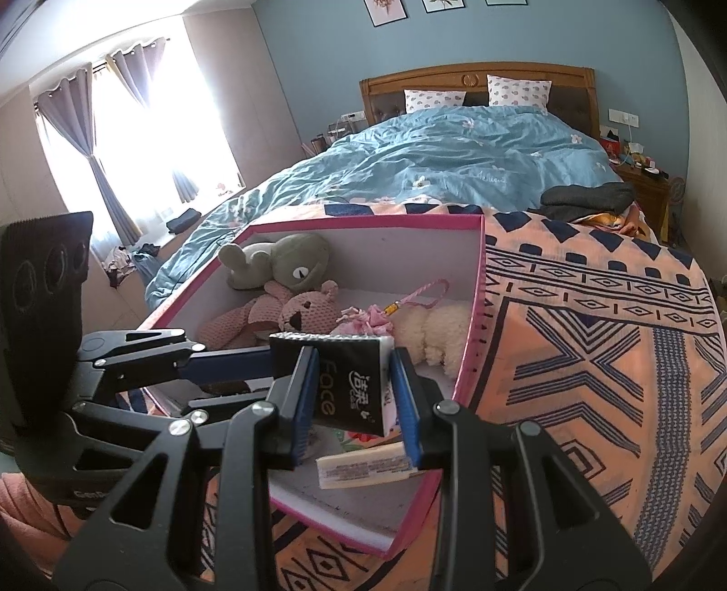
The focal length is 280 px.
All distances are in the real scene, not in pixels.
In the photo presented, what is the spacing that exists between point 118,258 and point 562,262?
2.392 m

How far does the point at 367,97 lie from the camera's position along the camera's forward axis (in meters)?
1.841

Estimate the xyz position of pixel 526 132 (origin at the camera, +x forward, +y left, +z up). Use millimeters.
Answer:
(1015, -847, 739)

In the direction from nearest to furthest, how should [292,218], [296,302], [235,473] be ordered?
[235,473]
[296,302]
[292,218]

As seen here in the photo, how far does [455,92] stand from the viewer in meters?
1.399

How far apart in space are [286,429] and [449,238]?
209mm

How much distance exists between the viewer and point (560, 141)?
91.7 cm

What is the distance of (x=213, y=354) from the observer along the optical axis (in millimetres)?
132

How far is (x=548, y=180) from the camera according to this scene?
68.2 cm

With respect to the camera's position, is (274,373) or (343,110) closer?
(274,373)

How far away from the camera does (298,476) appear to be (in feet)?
0.629

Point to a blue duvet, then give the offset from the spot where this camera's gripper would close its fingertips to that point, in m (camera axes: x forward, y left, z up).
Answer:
[453,154], offset (0.704, -0.344, 0.479)

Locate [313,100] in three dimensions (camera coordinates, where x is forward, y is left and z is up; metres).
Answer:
(2.182, 0.359, 1.718)

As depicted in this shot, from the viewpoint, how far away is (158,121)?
1598 mm

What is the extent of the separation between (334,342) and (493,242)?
30.5cm

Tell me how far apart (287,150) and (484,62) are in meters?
1.977

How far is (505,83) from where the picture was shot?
44.67 inches

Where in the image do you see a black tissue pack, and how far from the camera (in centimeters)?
(350, 385), 11.8 centimeters

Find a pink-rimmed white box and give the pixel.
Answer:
[472,282]

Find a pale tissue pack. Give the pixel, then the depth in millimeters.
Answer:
(364, 469), 142 millimeters

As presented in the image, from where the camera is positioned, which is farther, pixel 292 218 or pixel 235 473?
pixel 292 218

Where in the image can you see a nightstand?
[645,181]
